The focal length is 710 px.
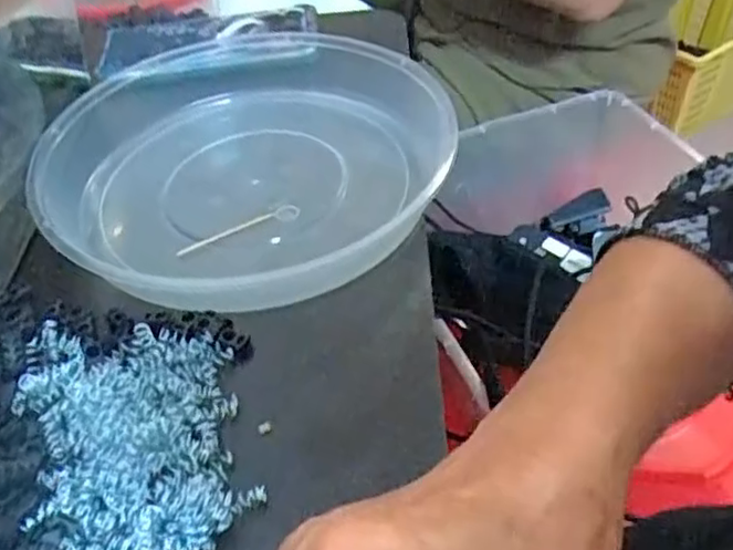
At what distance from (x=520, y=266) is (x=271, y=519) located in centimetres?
40.6

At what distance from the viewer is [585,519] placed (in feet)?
0.546

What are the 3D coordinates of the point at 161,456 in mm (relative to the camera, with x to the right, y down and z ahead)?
(-82, 72, 281)

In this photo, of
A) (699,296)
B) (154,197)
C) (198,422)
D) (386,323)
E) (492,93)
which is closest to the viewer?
(699,296)

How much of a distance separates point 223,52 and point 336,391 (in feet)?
0.949

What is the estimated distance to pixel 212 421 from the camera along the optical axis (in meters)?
0.301

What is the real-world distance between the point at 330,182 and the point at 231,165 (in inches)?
2.42

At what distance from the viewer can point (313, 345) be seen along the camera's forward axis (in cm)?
33.6

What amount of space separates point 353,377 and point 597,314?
0.400 ft

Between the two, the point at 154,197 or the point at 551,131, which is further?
the point at 551,131

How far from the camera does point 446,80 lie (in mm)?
847

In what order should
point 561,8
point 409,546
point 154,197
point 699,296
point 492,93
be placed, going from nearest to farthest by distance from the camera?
point 409,546 → point 699,296 → point 154,197 → point 561,8 → point 492,93

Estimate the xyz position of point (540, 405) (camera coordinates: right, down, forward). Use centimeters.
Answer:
(5.0, 3.7, 20.3)

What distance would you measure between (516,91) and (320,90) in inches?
16.38

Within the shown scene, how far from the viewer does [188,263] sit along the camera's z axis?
1.254ft

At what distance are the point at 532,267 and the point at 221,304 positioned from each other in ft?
1.179

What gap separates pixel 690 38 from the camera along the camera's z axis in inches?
77.79

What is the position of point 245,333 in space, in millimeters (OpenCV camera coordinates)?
(-58, 28, 337)

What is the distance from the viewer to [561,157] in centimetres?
76.7

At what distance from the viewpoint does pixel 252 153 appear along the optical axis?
441mm

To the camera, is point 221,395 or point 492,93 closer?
point 221,395

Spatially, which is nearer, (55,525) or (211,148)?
(55,525)

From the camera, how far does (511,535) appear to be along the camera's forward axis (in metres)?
0.157
